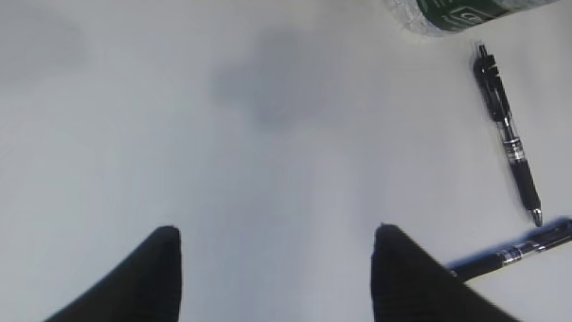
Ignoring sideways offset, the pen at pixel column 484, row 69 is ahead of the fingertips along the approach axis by 24 centimetres.
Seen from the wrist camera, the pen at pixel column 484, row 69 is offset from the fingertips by 16 centimetres to the right.
